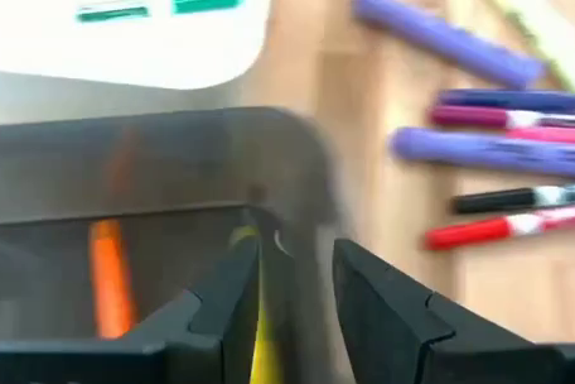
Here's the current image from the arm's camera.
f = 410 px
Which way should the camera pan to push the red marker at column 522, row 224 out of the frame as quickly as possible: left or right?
left

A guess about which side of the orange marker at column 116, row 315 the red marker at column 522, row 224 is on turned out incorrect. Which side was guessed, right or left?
left

